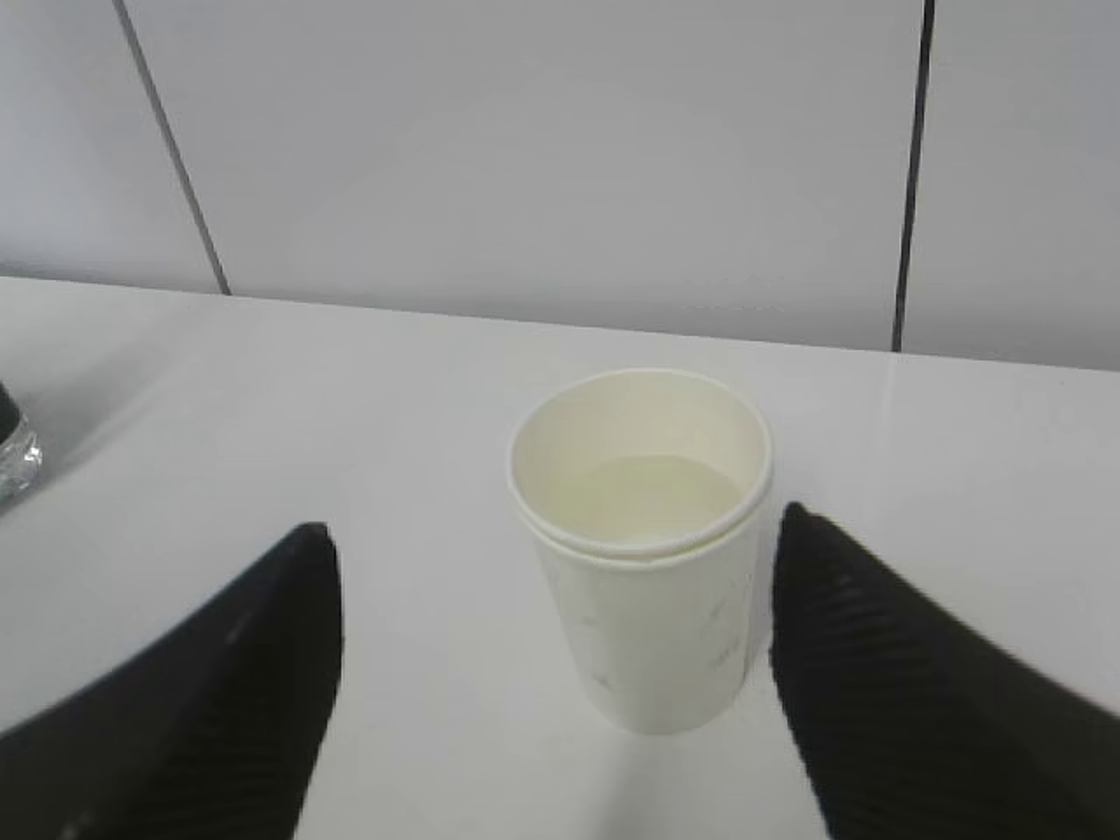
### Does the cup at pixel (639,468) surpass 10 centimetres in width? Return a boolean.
false

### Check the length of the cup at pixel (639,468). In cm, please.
10.6

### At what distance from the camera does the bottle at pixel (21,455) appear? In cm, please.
41.3

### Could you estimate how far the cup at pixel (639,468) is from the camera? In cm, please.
27.3

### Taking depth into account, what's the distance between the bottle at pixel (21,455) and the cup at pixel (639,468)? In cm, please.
31.5

